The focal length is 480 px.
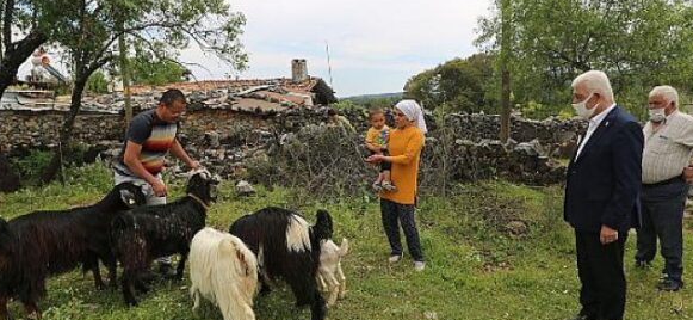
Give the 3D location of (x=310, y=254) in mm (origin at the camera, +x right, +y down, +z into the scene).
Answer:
(-272, 723, 3628)

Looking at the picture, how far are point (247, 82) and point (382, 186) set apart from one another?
16.5m

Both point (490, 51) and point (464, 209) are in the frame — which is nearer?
point (464, 209)

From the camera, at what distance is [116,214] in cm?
391

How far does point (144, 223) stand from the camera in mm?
3799

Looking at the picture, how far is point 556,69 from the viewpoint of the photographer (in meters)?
11.1

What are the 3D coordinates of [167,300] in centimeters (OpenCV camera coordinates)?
(-147, 115, 392)

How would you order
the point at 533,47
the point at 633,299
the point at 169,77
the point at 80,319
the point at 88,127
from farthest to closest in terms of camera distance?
the point at 88,127 → the point at 533,47 → the point at 169,77 → the point at 633,299 → the point at 80,319

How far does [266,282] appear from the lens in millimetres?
3818

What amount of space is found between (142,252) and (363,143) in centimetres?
599

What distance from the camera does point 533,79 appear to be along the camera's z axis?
11343 mm

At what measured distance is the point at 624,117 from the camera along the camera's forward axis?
3.15 m

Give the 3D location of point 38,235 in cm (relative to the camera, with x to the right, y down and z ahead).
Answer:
(-231, 57, 361)

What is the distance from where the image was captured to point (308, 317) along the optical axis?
3.75m

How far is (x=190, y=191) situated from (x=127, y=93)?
7592mm

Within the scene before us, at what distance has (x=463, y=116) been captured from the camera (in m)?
15.6

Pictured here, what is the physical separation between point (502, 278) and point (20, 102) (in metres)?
14.5

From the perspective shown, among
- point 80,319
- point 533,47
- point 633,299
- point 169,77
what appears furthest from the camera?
point 533,47

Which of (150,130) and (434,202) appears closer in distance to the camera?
(150,130)

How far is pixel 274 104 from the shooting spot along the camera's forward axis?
1412cm

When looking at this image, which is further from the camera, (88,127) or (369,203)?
(88,127)

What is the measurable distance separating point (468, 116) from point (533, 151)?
22.5 ft

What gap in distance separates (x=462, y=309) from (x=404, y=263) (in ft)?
3.67
